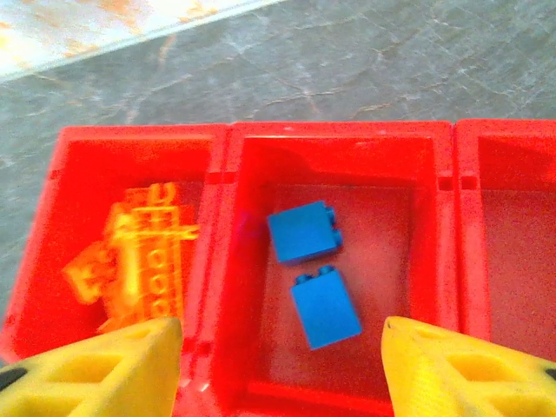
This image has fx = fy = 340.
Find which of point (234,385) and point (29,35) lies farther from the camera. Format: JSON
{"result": "point (29,35)"}
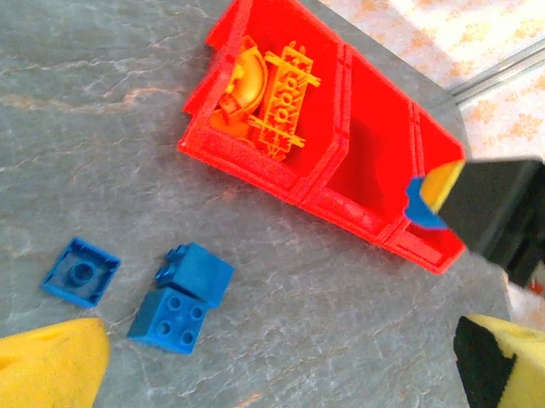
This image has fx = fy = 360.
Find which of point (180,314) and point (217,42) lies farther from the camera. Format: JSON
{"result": "point (217,42)"}
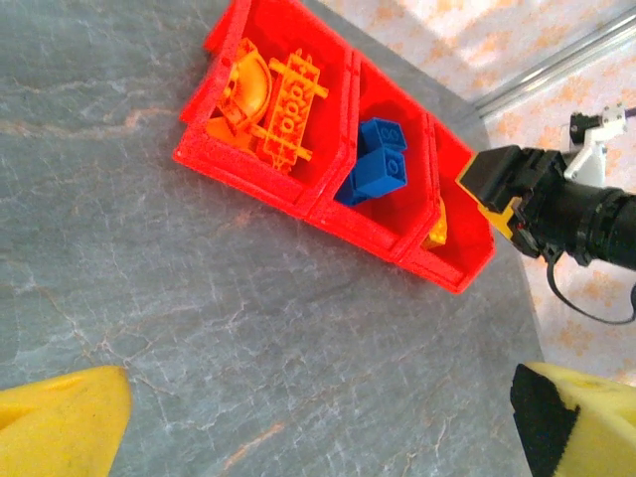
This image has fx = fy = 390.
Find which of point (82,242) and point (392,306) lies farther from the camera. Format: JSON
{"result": "point (392,306)"}
